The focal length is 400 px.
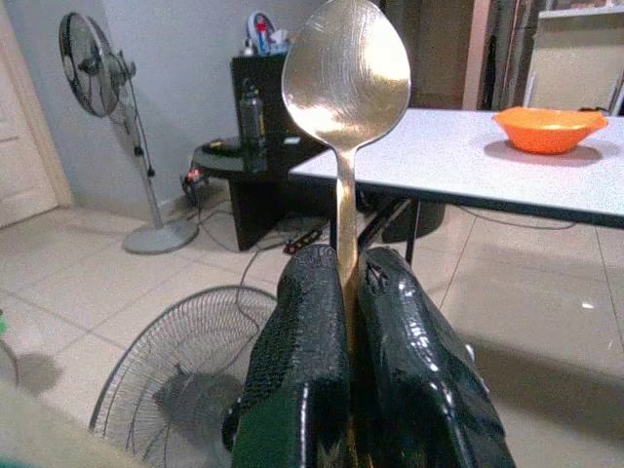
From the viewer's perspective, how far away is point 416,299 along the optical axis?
0.234 ft

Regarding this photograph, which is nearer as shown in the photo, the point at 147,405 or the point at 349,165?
the point at 349,165

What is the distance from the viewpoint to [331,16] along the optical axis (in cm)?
12.8

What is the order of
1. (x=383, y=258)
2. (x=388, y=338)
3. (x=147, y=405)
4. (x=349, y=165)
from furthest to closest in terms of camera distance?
(x=147, y=405)
(x=349, y=165)
(x=383, y=258)
(x=388, y=338)

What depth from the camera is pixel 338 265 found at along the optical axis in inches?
3.44

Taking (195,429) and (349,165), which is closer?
(349,165)

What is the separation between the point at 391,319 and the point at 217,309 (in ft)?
2.201

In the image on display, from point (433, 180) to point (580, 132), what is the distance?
0.279 meters

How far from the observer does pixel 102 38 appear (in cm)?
144.7

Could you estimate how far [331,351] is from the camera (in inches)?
2.39

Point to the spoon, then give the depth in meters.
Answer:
(346, 68), 0.123 meters

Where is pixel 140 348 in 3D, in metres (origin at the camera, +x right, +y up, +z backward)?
(-0.268, -0.174, -0.602)

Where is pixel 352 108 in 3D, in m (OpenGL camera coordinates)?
(0.010, 0.038, -0.122)

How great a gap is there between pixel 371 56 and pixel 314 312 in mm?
89

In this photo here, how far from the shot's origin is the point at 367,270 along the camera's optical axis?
0.083m

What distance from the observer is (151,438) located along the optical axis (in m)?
0.603

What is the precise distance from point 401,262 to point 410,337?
0.025 meters

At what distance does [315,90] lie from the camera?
0.122 m
